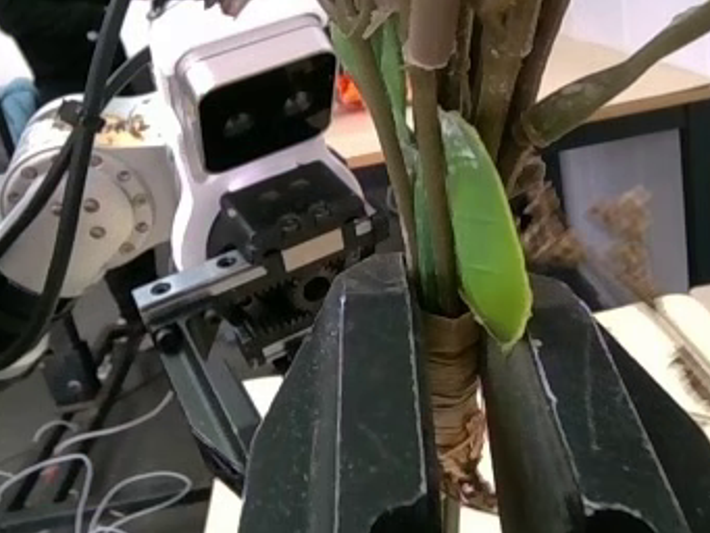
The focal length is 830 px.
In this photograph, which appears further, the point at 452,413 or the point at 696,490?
the point at 452,413

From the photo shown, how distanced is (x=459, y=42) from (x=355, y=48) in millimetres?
11

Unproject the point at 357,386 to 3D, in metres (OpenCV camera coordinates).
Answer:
(0.000, 0.010, 0.071)

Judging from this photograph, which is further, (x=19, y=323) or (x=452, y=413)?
(x=19, y=323)

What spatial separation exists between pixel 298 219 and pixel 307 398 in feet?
0.546

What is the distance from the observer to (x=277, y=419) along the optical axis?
72 mm

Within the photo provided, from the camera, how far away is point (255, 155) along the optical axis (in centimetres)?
24.6

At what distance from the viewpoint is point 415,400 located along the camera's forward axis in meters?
0.069

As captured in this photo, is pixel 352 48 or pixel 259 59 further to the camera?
pixel 259 59

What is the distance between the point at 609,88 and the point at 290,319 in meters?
0.171

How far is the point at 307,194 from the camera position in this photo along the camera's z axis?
24.5 centimetres

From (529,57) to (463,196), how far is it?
17 mm

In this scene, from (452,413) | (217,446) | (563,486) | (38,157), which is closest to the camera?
(563,486)

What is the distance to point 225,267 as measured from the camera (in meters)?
0.233

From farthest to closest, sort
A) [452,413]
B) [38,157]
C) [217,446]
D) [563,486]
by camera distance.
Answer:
[38,157], [217,446], [452,413], [563,486]

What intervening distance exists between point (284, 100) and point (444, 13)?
16.9 centimetres

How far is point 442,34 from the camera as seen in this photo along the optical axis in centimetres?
7.4

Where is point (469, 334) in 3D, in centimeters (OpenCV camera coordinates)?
(1.2, 0.7, 8.6)

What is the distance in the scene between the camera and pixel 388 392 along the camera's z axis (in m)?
0.070

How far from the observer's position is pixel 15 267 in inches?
12.46

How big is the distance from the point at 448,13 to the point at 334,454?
40 millimetres

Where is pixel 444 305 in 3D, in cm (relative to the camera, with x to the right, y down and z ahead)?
(0.9, 0.4, 8.5)

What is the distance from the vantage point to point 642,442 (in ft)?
0.219
